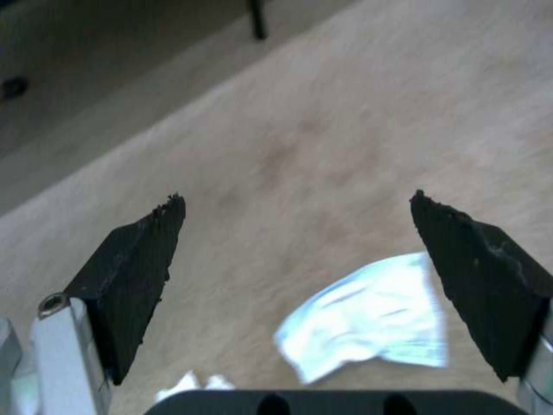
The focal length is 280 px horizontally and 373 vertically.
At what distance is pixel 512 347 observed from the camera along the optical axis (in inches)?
2.96

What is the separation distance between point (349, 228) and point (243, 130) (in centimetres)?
20.6

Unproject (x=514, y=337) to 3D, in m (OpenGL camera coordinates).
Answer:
(0.064, -0.027, -0.075)

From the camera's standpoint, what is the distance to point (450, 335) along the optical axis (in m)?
0.26

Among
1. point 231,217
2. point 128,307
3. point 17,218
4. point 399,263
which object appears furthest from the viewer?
point 17,218

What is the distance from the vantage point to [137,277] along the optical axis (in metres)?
0.09

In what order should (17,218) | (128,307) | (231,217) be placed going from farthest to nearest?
(17,218) > (231,217) > (128,307)

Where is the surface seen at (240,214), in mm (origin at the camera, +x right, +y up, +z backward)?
(-48, -8, -377)

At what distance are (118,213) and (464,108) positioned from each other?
0.50 meters

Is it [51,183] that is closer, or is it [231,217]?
[231,217]

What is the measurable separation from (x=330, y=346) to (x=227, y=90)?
1.189ft

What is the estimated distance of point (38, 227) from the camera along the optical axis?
455 mm

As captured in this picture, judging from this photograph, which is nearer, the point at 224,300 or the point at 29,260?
the point at 224,300

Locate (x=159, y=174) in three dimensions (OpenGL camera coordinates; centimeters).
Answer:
(-18.5, 3.6, -44.4)

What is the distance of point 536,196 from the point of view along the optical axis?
0.30m

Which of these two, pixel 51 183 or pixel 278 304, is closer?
pixel 278 304

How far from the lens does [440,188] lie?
1.081ft

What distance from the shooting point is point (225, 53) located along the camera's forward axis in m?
0.54

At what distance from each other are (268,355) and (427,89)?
0.34 meters

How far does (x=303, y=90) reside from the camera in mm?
447

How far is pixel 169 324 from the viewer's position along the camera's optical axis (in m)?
0.34

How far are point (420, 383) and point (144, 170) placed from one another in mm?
434

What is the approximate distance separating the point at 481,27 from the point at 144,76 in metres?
0.60
